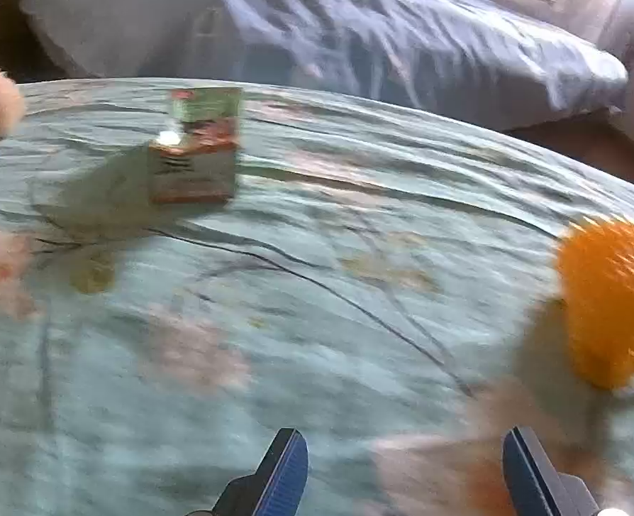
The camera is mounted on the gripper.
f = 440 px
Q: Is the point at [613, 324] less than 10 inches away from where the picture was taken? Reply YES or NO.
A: YES
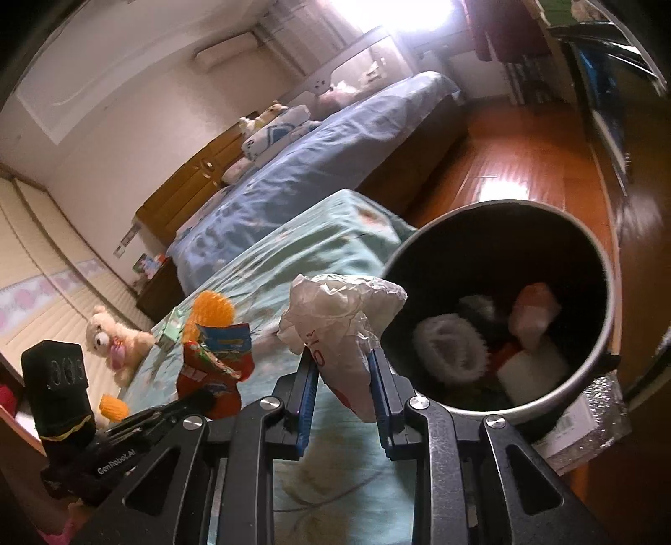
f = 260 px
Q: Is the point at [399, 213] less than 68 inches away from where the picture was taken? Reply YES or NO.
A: YES
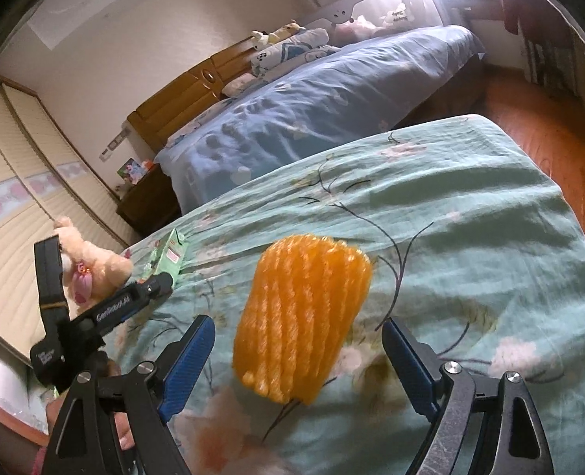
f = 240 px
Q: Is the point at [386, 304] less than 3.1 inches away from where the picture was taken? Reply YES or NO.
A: NO
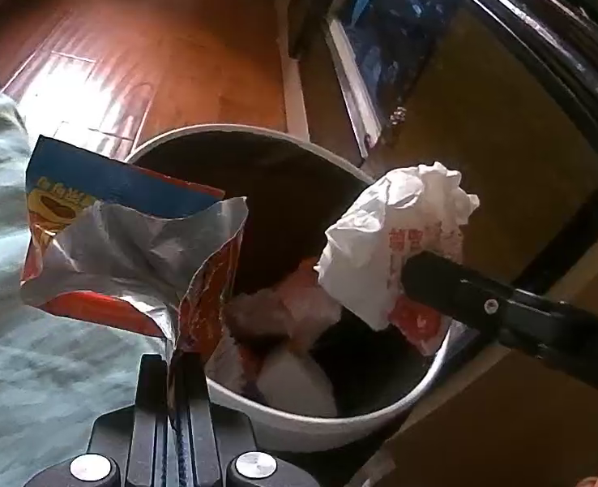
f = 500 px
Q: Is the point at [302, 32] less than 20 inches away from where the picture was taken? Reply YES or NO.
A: NO
